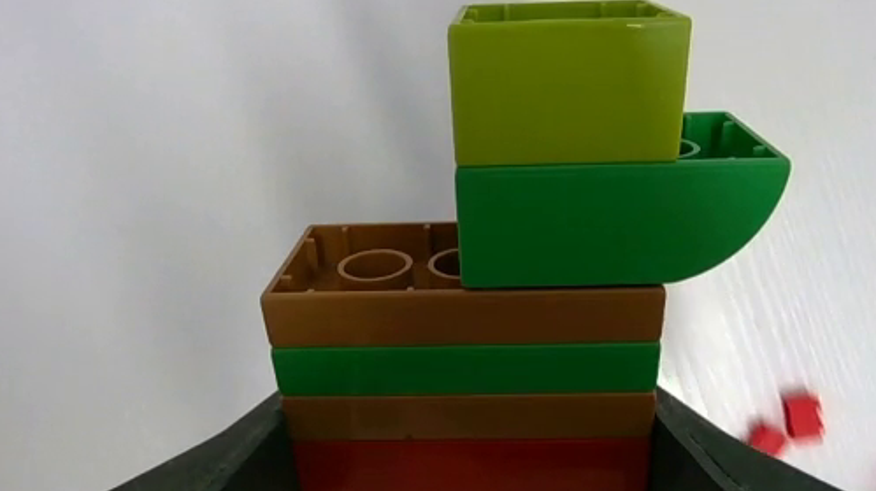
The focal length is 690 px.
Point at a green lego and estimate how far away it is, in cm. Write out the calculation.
Pixel: (516, 369)
Edge pixels: (276, 373), (657, 367)
Apparent size = √((657 − 276)² + (373 − 367)²) = 381 px
True size ≈ 6.2 cm
Depth = focal length × true size / apparent size = 690 × 6.2 / 381 = 11.2 cm
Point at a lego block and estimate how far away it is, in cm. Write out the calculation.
Pixel: (555, 81)
Edge pixels: (451, 86), (684, 79)
Apparent size = √((684 − 451)² + (86 − 79)²) = 233 px
True size ≈ 3.1 cm
Depth = focal length × true size / apparent size = 690 × 3.1 / 233 = 9.2 cm
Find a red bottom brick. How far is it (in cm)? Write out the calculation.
Pixel: (430, 483)
Edge pixels: (301, 483), (647, 479)
Apparent size = √((647 − 301)² + (483 − 479)²) = 346 px
True size ≈ 6.2 cm
Depth = focal length × true size / apparent size = 690 × 6.2 / 346 = 12.4 cm
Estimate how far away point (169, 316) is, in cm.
26.7
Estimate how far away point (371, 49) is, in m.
0.249
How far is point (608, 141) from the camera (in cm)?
9.5
